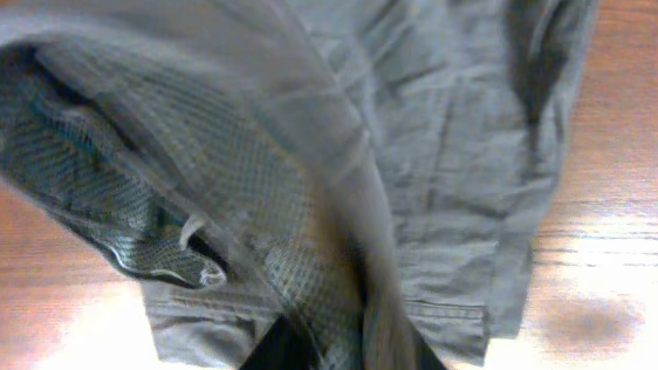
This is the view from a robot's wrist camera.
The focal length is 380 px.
**Straight-line distance, the point at x=196, y=344 to the point at x=98, y=308 (cm)? Roughly is fine.**
Just about 8 centimeters.

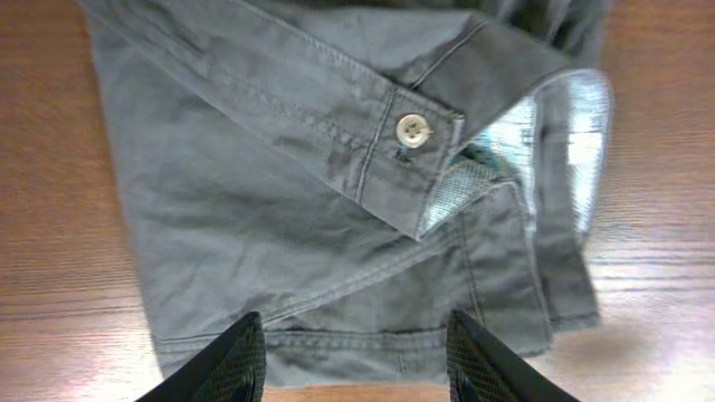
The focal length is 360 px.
**Straight-line distance, the point at x=454, y=117 to the point at x=142, y=274 (cm)? Roughly is fine.**
Just about 20 centimeters.

